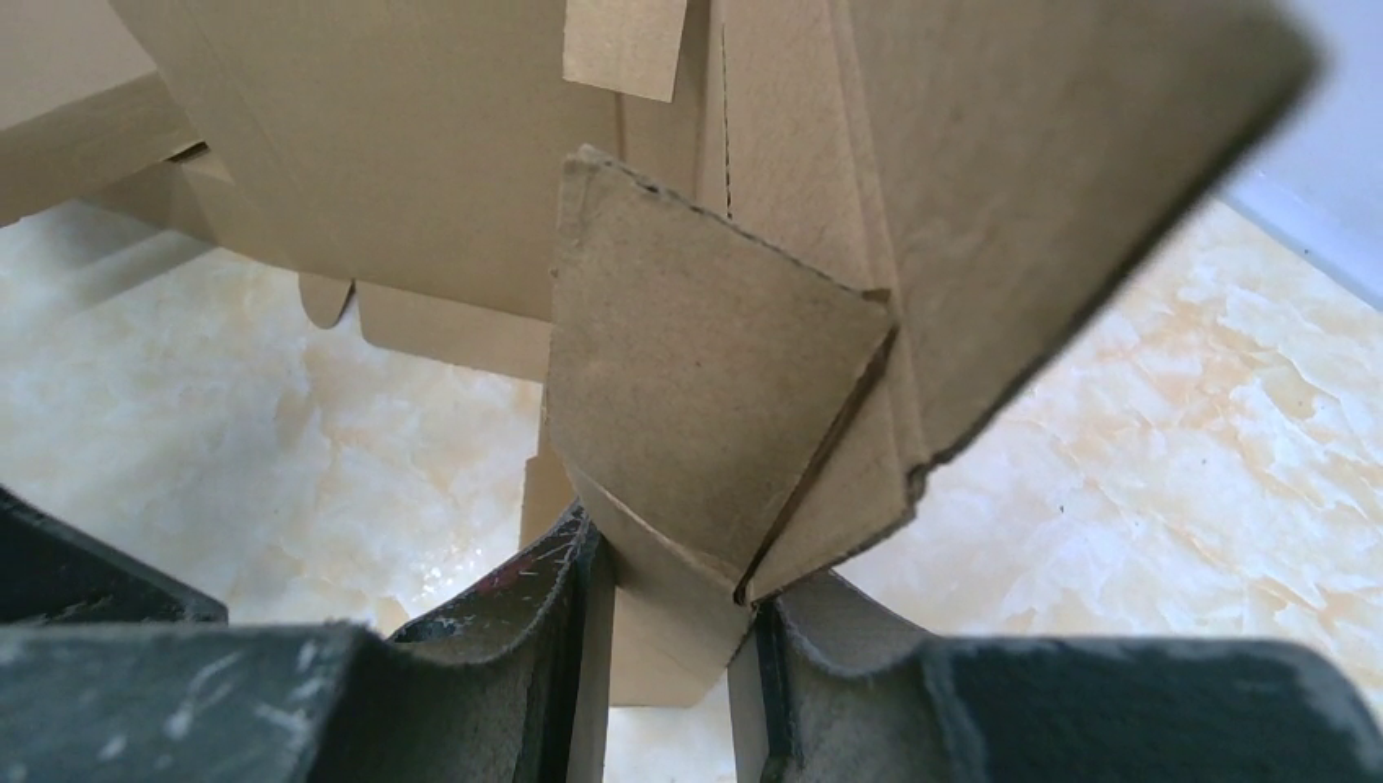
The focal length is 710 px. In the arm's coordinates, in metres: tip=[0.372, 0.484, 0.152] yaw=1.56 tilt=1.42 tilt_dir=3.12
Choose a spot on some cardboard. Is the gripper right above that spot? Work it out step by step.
Cardboard: pixel (622, 36)
Spot straight below the gripper: (662, 638)
Gap right in the image ≈ -0.013 m
Gap up in the image ≈ 0.078 m
Image right, in the arm's axes = (cos(yaw), sin(yaw)) = (cos(1.56), sin(1.56)) = (0.011, 1.000)
Image up, in the arm's axes = (-sin(yaw), cos(yaw)) = (-1.000, 0.011)
Move = gap right * image right + gap up * image up = -0.013 * (0.011, 1.000) + 0.078 * (-1.000, 0.011) = (-0.078, -0.012) m
Target = tip + move = (0.372, 0.484) + (-0.078, -0.012) = (0.294, 0.472) m
Length of the move = sqrt((-0.078)^2 + (-0.012)^2) = 0.079 m
Lined up (within 0.02 m)? 0.079 >= 0.02, so no
